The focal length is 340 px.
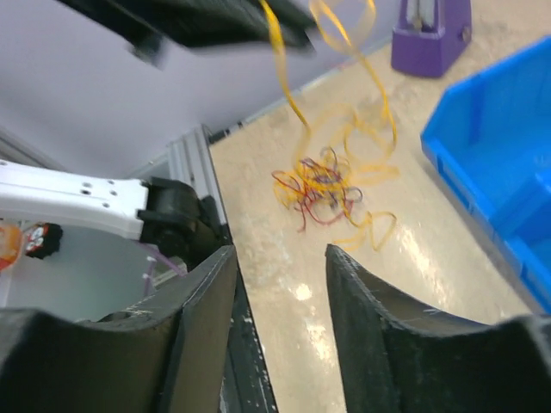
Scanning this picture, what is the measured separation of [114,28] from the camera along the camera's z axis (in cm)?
17.4

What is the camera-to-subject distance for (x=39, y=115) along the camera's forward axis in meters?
0.594

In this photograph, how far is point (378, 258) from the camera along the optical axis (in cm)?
43.0

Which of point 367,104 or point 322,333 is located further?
point 367,104

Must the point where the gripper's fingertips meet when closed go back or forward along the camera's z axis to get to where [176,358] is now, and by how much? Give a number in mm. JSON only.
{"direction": "back", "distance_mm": 81}

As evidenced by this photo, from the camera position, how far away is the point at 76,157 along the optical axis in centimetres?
67.7

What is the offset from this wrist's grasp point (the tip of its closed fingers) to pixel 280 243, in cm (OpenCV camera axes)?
(-0.2, 2.8, 35.1)

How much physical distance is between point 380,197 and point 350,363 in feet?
1.311

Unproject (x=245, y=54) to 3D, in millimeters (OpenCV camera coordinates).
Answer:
(-68, -291, 623)

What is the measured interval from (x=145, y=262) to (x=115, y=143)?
0.882 ft

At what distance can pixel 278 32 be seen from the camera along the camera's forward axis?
0.149m

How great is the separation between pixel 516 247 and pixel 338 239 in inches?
8.06

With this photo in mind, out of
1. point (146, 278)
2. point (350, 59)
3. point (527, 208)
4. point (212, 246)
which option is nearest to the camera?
point (527, 208)

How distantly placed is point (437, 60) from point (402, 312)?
1.776ft

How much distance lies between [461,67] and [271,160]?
336mm

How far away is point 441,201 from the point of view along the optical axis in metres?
0.433

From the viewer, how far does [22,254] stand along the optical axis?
2.397ft

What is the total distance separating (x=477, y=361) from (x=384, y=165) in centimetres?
47.9

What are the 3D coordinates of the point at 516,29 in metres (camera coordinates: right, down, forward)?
(0.363, -0.282, 0.518)

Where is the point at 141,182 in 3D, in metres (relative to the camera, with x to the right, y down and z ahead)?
(-0.178, -0.037, 0.426)

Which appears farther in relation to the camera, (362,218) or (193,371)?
(362,218)

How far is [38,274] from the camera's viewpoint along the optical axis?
0.681 metres

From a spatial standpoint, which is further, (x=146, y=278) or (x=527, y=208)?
(x=146, y=278)

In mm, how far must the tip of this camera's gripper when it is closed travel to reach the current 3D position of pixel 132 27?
145

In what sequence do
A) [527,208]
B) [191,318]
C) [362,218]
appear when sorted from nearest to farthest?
1. [191,318]
2. [527,208]
3. [362,218]

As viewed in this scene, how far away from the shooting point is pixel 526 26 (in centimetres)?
51.4

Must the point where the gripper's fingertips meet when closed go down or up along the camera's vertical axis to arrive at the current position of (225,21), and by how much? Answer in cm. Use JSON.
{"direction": "up", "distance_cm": 11.1}
